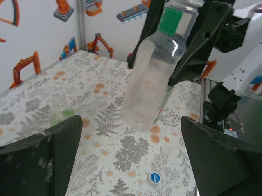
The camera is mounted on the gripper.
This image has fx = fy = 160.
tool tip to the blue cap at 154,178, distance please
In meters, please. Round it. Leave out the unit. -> 0.32
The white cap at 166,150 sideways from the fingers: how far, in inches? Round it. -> right by 4
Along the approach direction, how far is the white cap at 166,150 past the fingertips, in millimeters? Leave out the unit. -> 111
